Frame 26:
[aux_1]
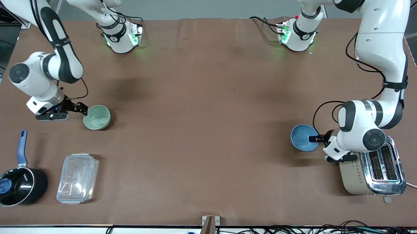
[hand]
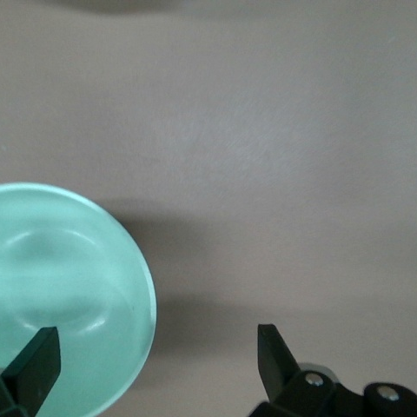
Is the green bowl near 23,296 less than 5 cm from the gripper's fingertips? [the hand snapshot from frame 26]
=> Nope.
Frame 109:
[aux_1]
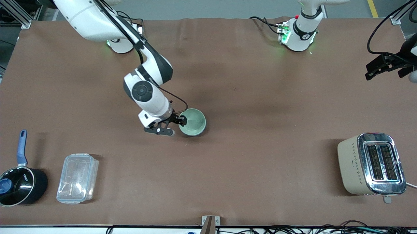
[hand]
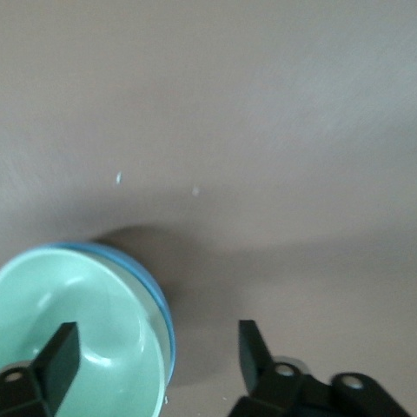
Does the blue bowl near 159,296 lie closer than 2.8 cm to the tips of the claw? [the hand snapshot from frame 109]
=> Nope.
